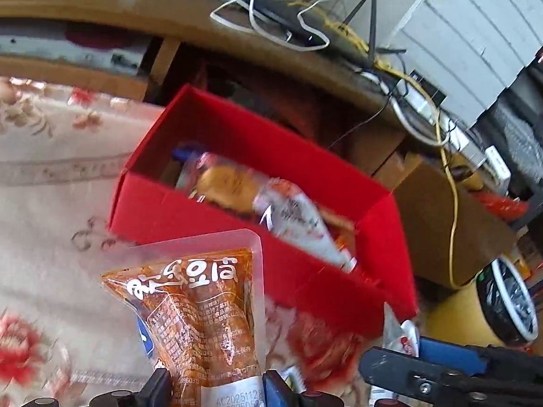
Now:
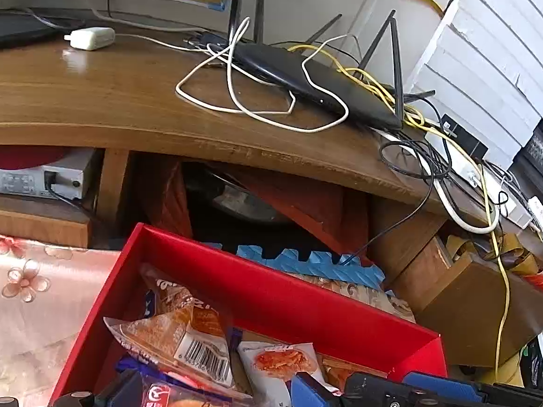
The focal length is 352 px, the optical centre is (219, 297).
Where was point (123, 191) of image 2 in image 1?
[167, 74]
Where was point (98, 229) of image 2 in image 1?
[153, 90]
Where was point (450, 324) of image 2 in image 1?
[408, 222]
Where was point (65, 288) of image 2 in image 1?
[122, 128]
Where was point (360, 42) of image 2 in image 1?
[346, 7]
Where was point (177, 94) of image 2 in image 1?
[210, 17]
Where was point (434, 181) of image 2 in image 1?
[391, 98]
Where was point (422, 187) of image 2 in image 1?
[380, 98]
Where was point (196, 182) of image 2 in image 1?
[216, 84]
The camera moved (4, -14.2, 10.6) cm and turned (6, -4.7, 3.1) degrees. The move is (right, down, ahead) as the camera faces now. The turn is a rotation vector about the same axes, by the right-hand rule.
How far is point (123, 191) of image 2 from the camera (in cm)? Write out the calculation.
In image 1: (167, 74)
Lens distortion: too large to triangulate
Estimated depth ≈ 30.2 cm
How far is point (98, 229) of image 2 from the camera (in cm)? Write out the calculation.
In image 1: (153, 90)
Lens distortion: too large to triangulate
Estimated depth ≈ 27.1 cm
